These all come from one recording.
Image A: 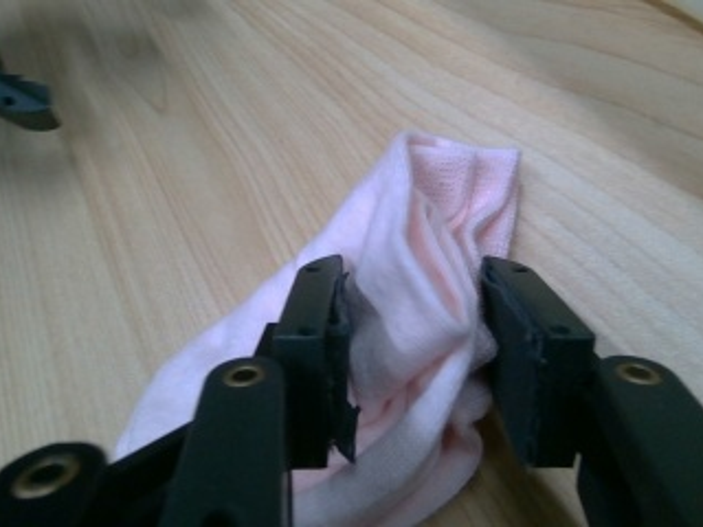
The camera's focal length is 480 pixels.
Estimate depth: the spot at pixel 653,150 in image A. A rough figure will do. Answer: 12 cm
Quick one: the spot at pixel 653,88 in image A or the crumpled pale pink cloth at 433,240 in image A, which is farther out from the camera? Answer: the spot at pixel 653,88 in image A
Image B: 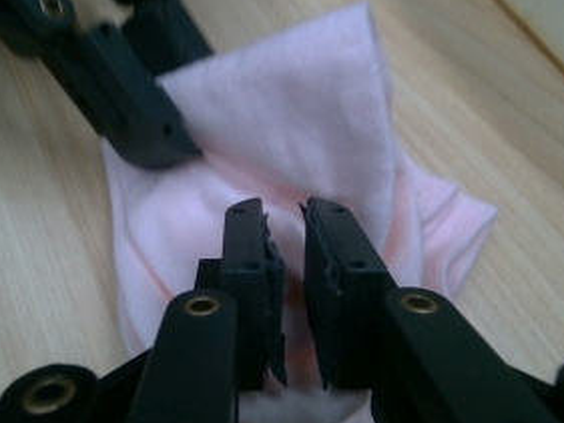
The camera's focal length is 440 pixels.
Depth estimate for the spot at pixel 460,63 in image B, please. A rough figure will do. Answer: 17 cm
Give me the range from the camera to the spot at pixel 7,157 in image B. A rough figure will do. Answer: 13 cm
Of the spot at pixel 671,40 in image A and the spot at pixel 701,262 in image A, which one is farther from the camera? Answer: the spot at pixel 671,40 in image A
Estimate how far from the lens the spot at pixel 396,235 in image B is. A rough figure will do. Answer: 11 cm
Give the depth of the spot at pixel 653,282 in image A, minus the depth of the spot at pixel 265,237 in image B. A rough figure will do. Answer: 2 cm
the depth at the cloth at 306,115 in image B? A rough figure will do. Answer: 10 cm
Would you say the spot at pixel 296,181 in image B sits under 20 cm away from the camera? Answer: yes
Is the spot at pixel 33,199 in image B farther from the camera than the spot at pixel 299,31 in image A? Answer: no
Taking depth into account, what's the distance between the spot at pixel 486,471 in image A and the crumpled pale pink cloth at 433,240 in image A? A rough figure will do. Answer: 4 cm
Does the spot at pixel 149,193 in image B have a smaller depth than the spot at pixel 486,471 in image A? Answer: no
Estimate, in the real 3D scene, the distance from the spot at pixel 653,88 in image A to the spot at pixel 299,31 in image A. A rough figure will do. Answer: 13 cm
